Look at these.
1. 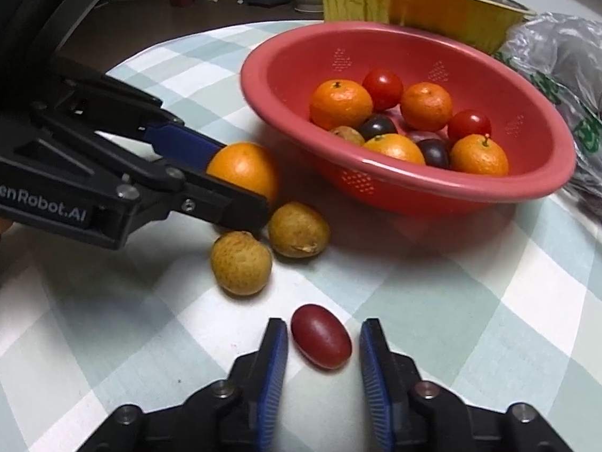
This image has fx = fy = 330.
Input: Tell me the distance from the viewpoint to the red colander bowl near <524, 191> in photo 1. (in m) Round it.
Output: 0.11
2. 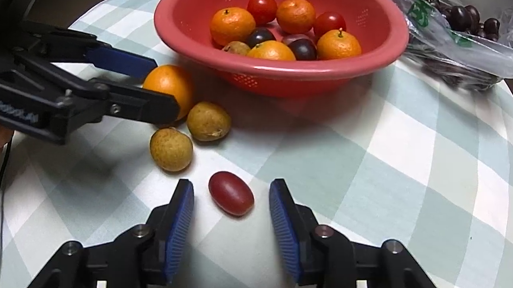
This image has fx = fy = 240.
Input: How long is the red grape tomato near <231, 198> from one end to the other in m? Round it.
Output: 0.03
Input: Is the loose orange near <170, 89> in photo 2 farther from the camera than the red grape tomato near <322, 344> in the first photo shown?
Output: yes
